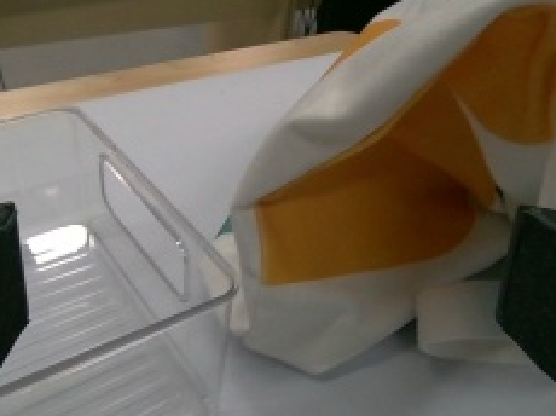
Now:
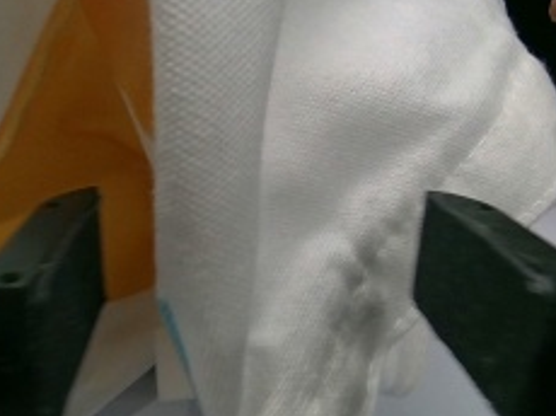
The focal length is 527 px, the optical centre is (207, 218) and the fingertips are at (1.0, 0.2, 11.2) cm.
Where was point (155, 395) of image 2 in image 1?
[414, 343]
